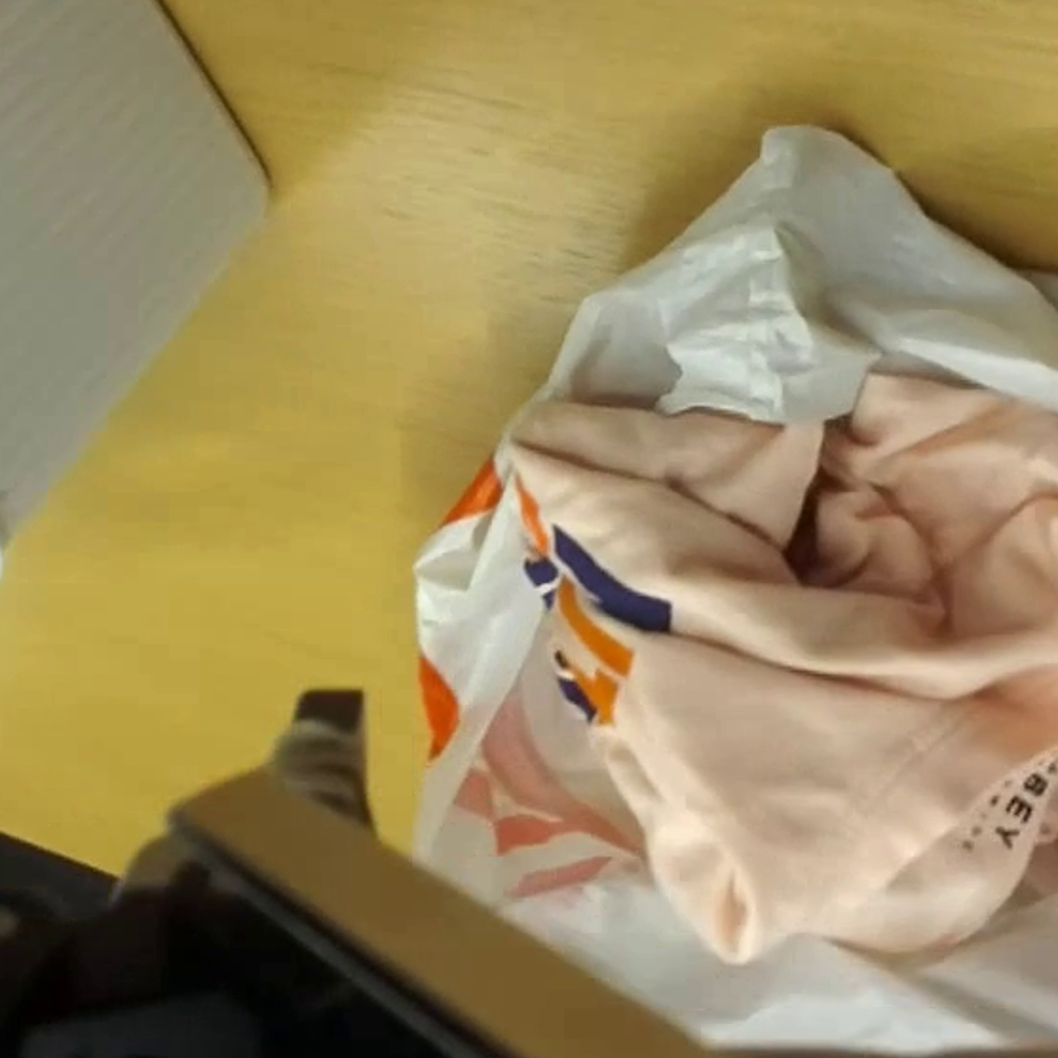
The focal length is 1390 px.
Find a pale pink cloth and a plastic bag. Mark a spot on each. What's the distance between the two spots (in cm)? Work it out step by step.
Pale pink cloth: pixel (933, 587), depth ~ 36.7 cm
Plastic bag: pixel (815, 287), depth ~ 34.6 cm
Offset in the image plane ~ 8.3 cm
Depth offset = 36.7 - 34.6 = 2.1 cm
Total distance = sqrt(offset in the image plane**2 + depth offset**2) = sqrt(8.3**2 + 2.1**2) = 8.6 cm
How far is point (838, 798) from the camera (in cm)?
34.8
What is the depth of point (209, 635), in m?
0.692
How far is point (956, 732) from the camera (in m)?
0.344
